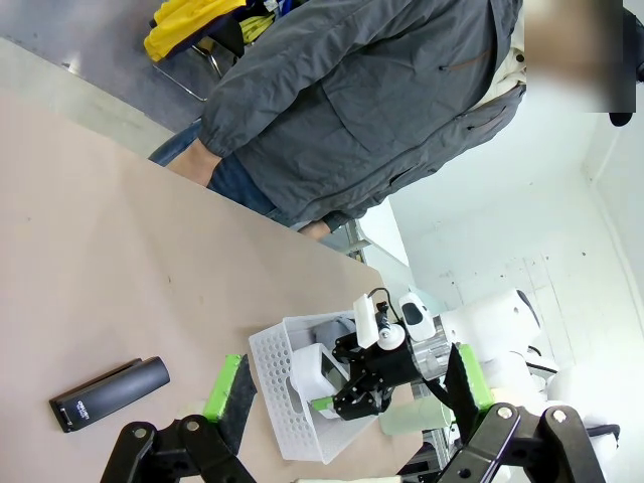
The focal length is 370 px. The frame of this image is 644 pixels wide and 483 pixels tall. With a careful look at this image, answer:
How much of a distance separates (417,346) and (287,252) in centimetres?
33.9

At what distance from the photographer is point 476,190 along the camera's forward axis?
339.3cm

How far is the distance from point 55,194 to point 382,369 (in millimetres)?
465

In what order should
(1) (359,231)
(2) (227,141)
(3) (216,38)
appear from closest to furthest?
(2) (227,141)
(1) (359,231)
(3) (216,38)

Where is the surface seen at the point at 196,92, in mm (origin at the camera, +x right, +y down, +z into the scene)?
(-794, -983, 2084)

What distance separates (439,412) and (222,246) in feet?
1.86

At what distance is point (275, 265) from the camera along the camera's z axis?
661mm

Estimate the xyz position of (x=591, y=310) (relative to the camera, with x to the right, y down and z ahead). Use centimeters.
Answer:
(257.6, 60.7, 278.5)

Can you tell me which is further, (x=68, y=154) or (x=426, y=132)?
(x=426, y=132)

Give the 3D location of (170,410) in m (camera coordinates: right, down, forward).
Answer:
(-0.168, 0.181, 0.353)

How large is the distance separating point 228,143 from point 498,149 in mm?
3047

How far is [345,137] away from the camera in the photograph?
62.4 centimetres

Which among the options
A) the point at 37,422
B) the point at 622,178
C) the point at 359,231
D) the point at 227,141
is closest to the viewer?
the point at 37,422

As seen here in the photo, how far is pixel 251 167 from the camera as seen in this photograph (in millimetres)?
677

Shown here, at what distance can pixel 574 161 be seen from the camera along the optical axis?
3.10 metres

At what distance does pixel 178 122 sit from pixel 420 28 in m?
1.69

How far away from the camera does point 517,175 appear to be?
10.664ft

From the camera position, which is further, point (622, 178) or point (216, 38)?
point (622, 178)

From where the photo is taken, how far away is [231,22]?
176.0 centimetres

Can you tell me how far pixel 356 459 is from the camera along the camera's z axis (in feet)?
2.10

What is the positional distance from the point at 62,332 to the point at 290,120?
0.49m

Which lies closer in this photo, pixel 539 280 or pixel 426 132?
pixel 426 132

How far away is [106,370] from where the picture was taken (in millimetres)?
304
